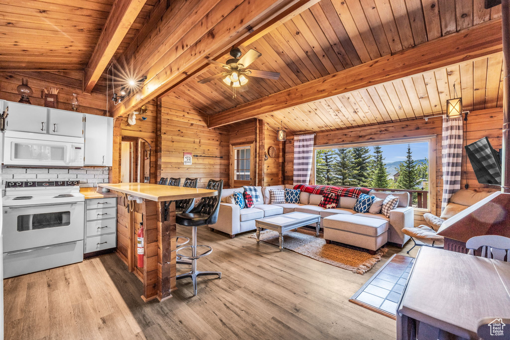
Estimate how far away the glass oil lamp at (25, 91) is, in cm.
310.4
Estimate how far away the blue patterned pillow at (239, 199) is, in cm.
460.9
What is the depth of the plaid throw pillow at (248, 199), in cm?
489.5
